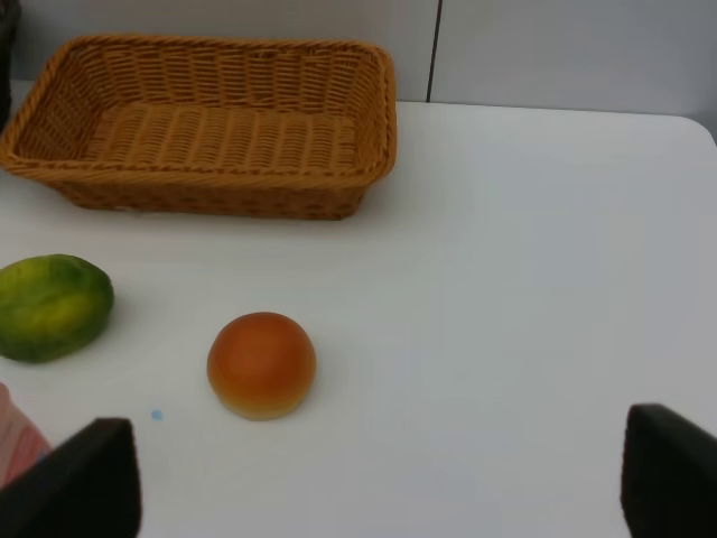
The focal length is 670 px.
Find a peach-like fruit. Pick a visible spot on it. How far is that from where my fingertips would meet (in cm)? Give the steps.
Where the fingertips would meet: pixel (382, 446), depth ≈ 12.0 cm
Peach-like fruit: pixel (261, 365), depth ≈ 38.9 cm
Forward = object depth - fingertip depth = 38.9 - 12.0 = 26.9 cm
Right of the fingertips ≈ -5.9 cm
Down from the fingertips ≈ 2.3 cm
Straight-line distance = √(forward² + right² + down²) = √(26.9² + (-5.9)² + 2.3²) = 27.6 cm
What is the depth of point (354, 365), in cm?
44.5
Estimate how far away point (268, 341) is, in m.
0.40
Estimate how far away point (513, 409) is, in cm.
42.5
